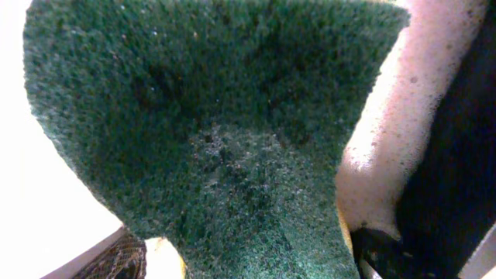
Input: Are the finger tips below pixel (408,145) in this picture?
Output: Yes
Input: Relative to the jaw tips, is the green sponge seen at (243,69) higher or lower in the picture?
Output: Higher
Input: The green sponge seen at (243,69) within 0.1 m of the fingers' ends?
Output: Yes
